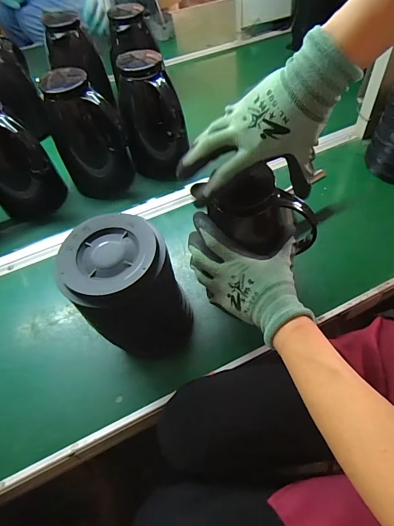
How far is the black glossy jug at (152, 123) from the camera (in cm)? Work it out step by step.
Endpoints: (136, 49), (168, 180)
Real size ≈ 27.1 cm
Size in pixels = √((168 - 136)² + (180 - 49)²) = 135 px
Focal length ≈ 340 px
Depth = focal length · real size / size in pixels = 340 · 27.1 / 135 = 68.3 cm
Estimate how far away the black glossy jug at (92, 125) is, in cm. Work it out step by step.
Endpoints: (68, 67), (106, 199)
Real size ≈ 26.7 cm
Size in pixels = √((106 - 68)² + (199 - 67)²) = 137 px
Depth = focal length · real size / size in pixels = 340 · 26.7 / 137 = 66.3 cm
